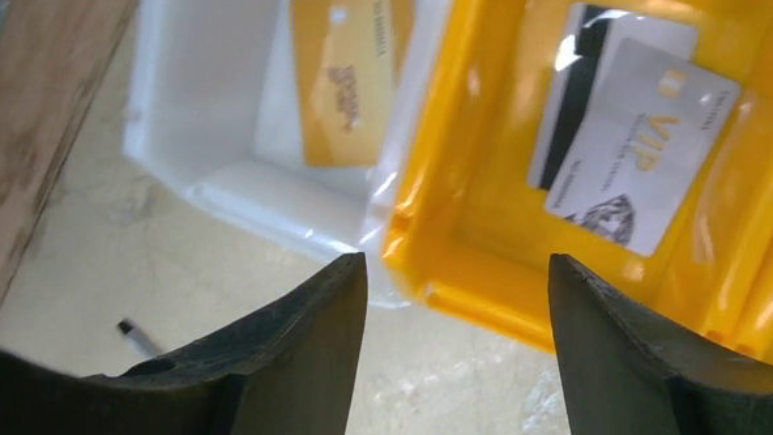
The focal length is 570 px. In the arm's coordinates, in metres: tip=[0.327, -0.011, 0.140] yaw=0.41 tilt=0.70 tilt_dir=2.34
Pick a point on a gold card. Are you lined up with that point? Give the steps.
Gold card: at (342, 25)
Going straight down, the gripper lands at: (534, 184)
Offset right in the image ≈ -0.094 m
Offset up in the image ≈ 0.075 m
Image right, in the arm's axes = (cos(yaw), sin(yaw)) = (cos(0.41), sin(0.41)) = (0.917, 0.399)
Image up, in the arm's axes = (-sin(yaw), cos(yaw)) = (-0.399, 0.917)
Move = offset right × image right + offset up × image up = -0.094 × (0.917, 0.399) + 0.075 × (-0.399, 0.917) = (-0.116, 0.031) m
New position = tip + move = (0.327, -0.011) + (-0.116, 0.031) = (0.211, 0.020) m
Length of the move = √((-0.116)² + 0.031²) = 0.120 m
Lined up (within 0.02 m)? 0.120 ≥ 0.02, so no
